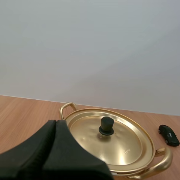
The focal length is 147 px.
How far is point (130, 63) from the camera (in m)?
0.447
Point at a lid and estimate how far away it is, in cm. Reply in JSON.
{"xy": [109, 138], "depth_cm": 25.7}
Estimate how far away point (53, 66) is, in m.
0.465
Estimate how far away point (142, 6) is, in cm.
37.9
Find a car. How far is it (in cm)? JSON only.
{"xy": [168, 134], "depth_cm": 37.5}
